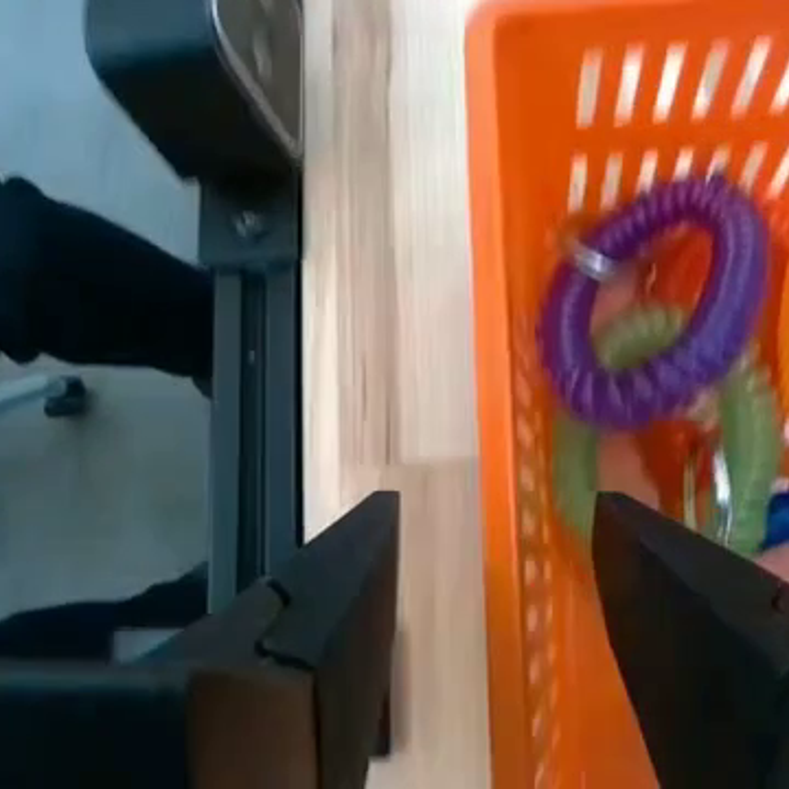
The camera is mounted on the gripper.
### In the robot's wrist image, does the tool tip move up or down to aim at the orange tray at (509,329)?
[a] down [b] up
b

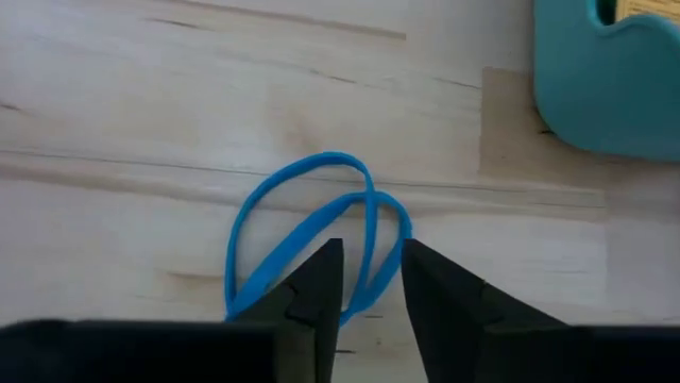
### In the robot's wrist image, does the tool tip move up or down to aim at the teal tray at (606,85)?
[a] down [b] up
b

